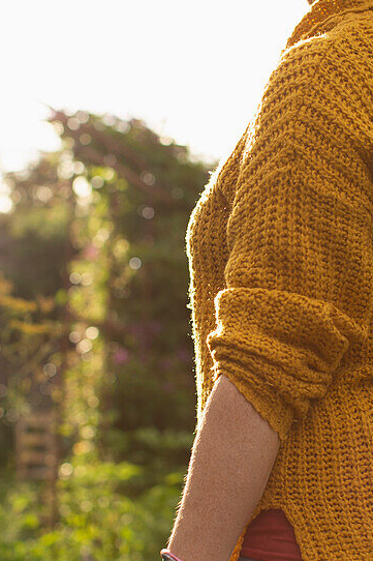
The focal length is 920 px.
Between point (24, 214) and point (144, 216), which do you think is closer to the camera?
point (144, 216)

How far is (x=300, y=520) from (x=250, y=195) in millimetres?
380

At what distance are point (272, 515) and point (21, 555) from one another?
14.5 ft

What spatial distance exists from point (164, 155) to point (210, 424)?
503cm

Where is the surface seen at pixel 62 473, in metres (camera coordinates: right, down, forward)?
(-0.82, 1.28, 6.08)

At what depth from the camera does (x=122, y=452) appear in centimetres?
597

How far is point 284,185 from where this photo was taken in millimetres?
1043

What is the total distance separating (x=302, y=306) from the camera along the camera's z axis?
1012mm

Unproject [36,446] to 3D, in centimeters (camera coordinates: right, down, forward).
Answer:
(-133, 147, 815)

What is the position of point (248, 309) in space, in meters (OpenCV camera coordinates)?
(0.07, 0.03, 1.03)

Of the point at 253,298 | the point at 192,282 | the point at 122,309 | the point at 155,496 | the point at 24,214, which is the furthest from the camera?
the point at 24,214

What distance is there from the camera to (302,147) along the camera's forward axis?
1044 mm

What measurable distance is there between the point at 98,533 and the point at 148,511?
30 centimetres

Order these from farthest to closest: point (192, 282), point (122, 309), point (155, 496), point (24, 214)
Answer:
point (24, 214)
point (122, 309)
point (155, 496)
point (192, 282)

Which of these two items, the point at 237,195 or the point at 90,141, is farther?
the point at 90,141

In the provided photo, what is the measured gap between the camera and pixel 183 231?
591 centimetres

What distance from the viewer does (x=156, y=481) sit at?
5.77 metres

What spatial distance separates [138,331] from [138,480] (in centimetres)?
100

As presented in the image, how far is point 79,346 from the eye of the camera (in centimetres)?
641

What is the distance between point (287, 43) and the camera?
126 cm

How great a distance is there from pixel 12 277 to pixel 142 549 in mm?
4683

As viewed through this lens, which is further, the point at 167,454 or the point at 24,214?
the point at 24,214

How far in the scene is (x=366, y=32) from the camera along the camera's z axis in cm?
111
